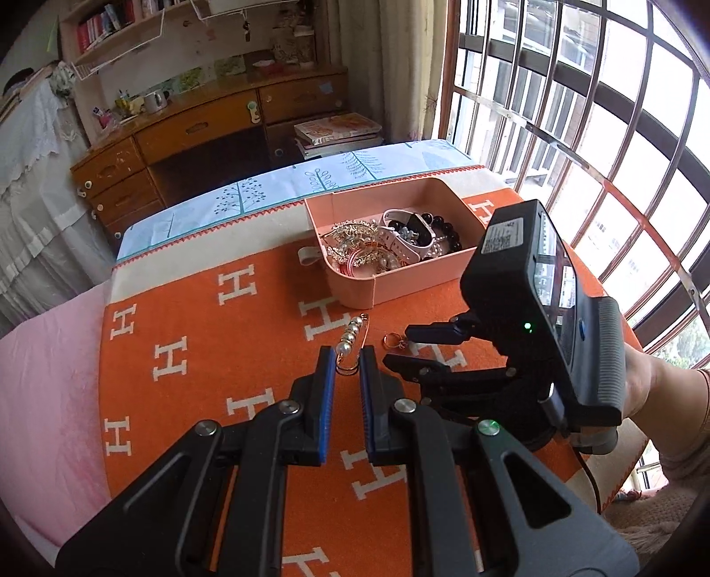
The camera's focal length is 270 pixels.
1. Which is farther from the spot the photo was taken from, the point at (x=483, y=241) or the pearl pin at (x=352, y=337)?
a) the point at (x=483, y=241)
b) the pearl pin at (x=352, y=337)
b)
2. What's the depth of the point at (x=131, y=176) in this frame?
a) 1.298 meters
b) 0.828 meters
b)
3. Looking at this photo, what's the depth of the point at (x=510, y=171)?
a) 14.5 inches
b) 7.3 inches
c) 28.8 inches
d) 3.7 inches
c)
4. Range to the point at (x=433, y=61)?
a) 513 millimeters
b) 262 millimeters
a)
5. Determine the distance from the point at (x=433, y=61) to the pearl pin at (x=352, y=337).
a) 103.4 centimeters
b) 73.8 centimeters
b)
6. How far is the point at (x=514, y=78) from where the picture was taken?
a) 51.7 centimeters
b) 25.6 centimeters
a)
